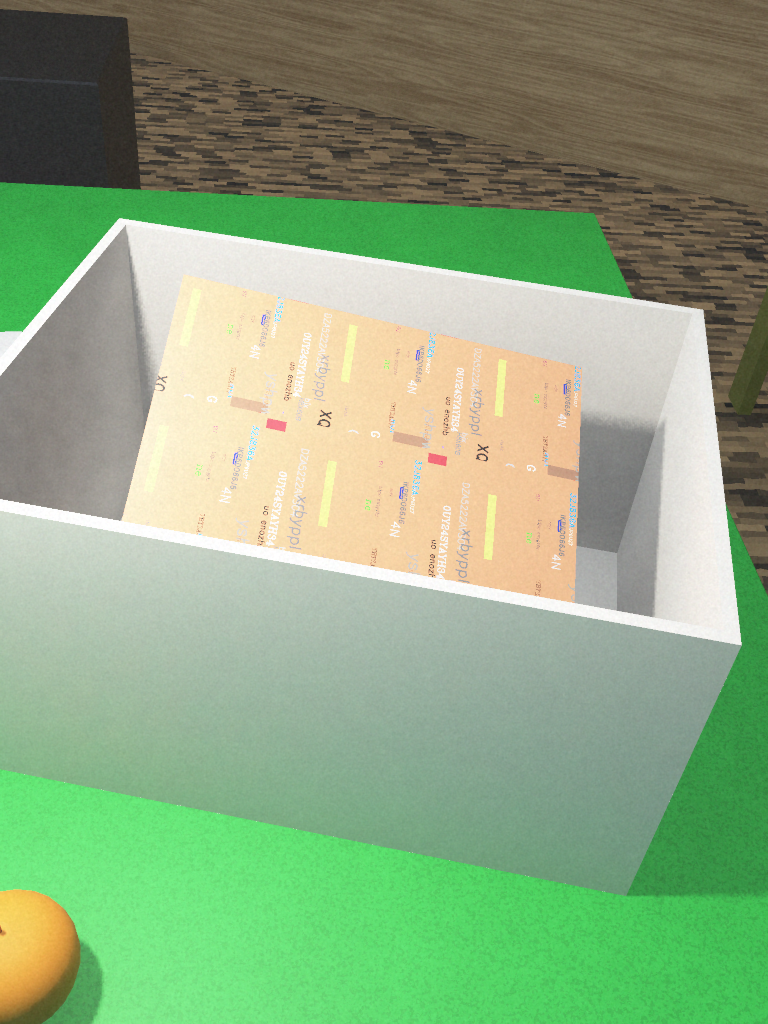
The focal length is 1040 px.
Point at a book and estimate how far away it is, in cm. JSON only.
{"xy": [361, 443], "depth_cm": 56.7}
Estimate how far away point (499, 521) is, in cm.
56.6
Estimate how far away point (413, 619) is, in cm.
48.4
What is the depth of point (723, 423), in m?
2.27
